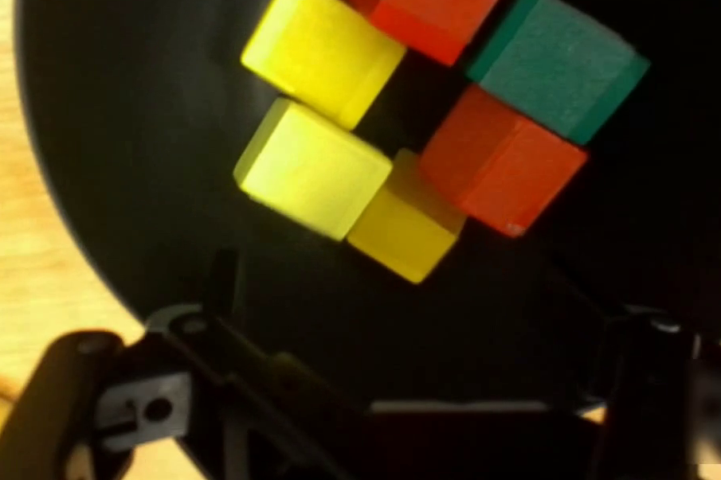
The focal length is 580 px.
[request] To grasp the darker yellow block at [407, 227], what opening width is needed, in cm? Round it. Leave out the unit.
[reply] 3
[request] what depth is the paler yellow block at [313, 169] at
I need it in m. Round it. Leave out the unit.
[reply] 0.17
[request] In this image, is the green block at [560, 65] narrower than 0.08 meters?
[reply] Yes
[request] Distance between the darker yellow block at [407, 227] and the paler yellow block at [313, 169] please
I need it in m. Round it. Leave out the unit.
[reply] 0.03
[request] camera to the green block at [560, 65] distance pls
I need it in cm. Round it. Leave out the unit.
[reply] 15
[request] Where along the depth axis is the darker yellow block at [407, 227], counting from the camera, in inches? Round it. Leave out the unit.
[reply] 7
